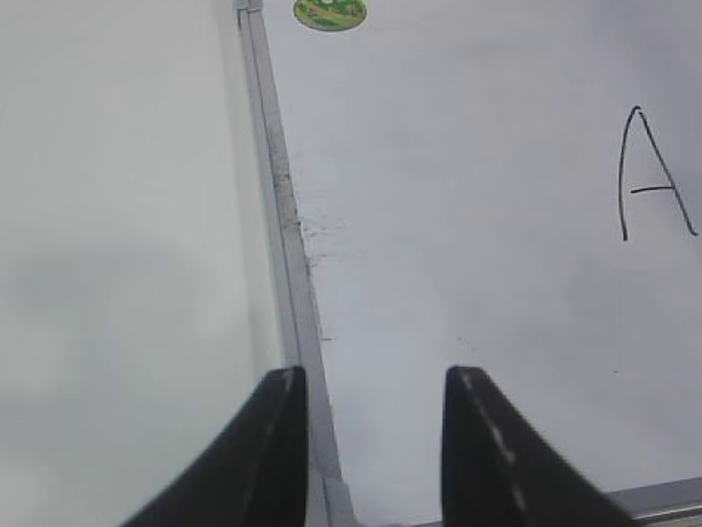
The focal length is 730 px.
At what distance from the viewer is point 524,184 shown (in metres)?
0.434

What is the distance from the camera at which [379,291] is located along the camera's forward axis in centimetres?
38.4

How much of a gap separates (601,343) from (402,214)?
0.418ft

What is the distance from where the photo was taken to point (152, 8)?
1.735ft

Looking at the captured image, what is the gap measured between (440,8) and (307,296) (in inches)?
10.82

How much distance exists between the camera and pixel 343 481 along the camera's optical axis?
326mm

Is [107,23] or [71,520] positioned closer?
[71,520]

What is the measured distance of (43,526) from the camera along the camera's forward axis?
312 millimetres

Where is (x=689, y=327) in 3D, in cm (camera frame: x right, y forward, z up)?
(17.6, 38.1, -3.3)

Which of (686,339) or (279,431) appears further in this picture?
(686,339)

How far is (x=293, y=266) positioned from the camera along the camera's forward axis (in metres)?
0.393

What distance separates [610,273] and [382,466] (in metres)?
0.168

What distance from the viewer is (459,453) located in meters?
0.104

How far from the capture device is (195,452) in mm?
333

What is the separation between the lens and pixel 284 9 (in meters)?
0.526

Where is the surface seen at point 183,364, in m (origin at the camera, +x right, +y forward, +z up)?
(-0.081, 0.358, -0.049)

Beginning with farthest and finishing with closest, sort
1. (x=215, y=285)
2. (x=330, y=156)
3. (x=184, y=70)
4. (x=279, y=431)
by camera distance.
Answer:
(x=184, y=70) → (x=330, y=156) → (x=215, y=285) → (x=279, y=431)

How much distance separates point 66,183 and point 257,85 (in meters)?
0.136

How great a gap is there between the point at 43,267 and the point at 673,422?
1.063ft

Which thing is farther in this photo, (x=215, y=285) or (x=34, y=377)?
(x=215, y=285)

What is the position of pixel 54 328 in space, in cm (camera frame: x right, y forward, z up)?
(-14.6, 36.7, -3.2)

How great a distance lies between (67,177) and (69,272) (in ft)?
0.227

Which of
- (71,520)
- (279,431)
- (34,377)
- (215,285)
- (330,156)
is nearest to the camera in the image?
(279,431)
